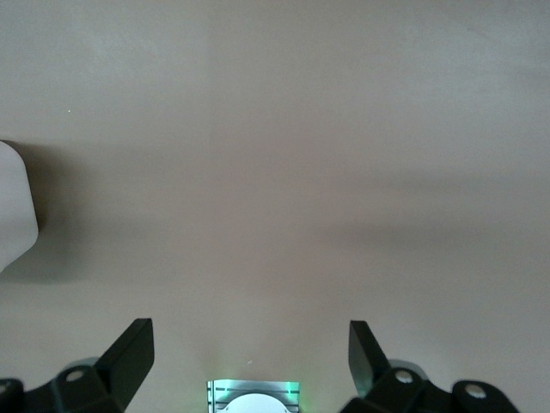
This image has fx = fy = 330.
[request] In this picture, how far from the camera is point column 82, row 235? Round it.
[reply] Depth: 23 in.
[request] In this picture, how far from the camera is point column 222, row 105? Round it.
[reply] Depth: 21 in.
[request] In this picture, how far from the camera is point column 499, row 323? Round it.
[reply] Depth: 26 in.
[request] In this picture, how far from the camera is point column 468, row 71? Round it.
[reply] Depth: 20 in.
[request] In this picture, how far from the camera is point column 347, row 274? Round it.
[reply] Depth: 24 in.
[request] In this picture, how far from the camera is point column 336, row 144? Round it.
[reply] Depth: 21 in.
